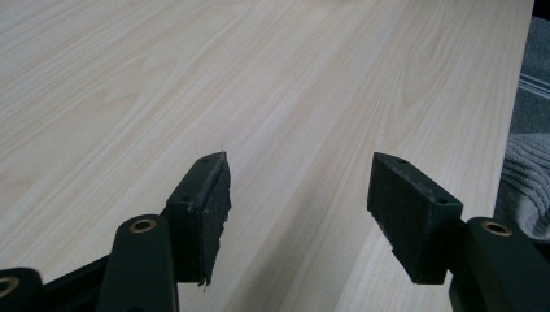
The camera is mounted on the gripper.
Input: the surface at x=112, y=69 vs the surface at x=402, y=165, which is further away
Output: surface at x=112, y=69
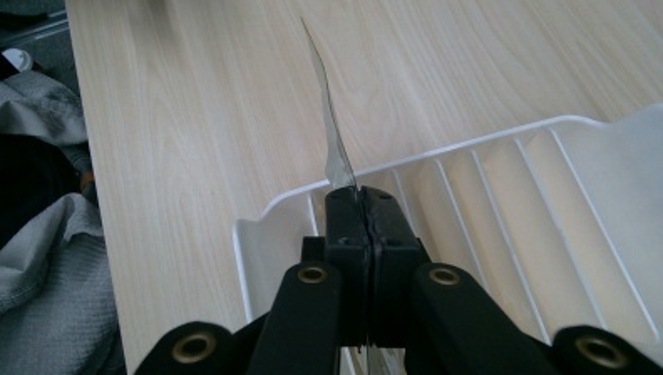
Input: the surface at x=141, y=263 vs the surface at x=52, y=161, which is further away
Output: surface at x=52, y=161
